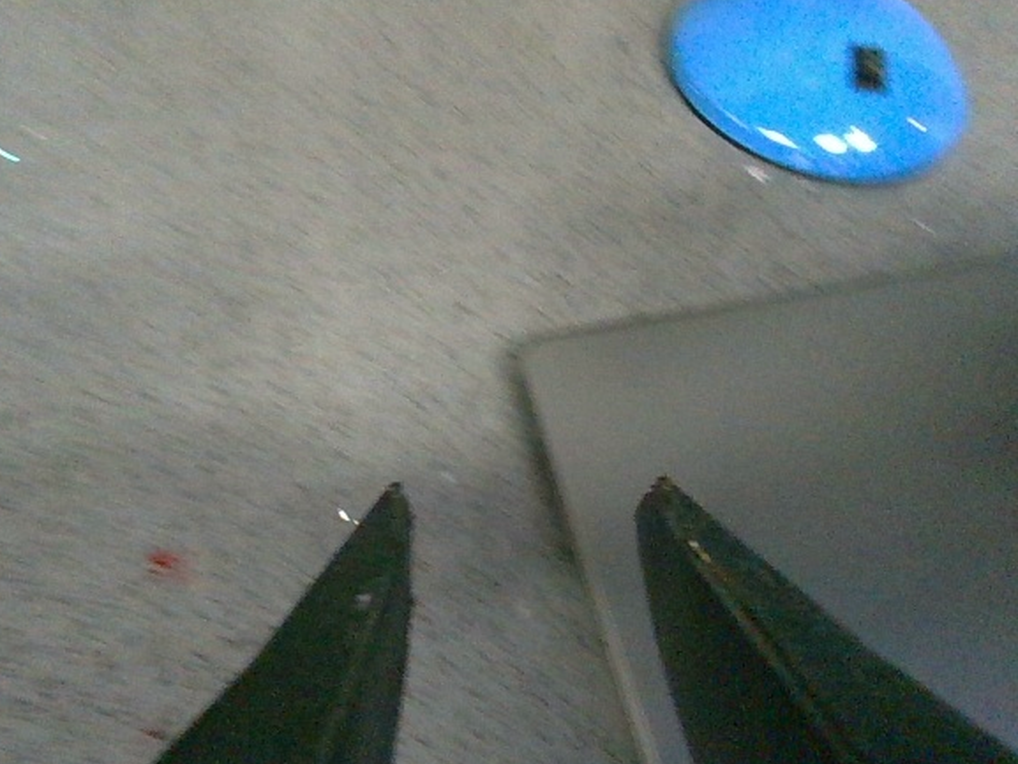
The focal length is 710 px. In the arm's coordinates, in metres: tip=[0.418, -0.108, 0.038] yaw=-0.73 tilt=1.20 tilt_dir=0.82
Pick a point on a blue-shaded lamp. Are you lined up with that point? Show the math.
Blue-shaded lamp: at (808, 64)
Going straight down, the gripper lands at: (454, 693)
Gap right in the picture ≈ 0.162 m
Gap up in the picture ≈ 0.267 m
Picture right, in the arm's axes = (cos(yaw), sin(yaw)) = (cos(-0.73), sin(-0.73)) = (0.745, -0.667)
Picture up, in the arm's axes = (-sin(yaw), cos(yaw)) = (0.667, 0.745)
Move = gap right × picture right + gap up × picture up = 0.162 × (0.745, -0.667) + 0.267 × (0.667, 0.745) = (0.299, 0.091) m
Goal = tip + move = (0.418, -0.108) + (0.299, 0.091) = (0.717, -0.017) m
Distance to move = √(0.299² + 0.091²) = 0.313 m
Lined up (within 0.02 m)? 0.313 ≥ 0.02, so no
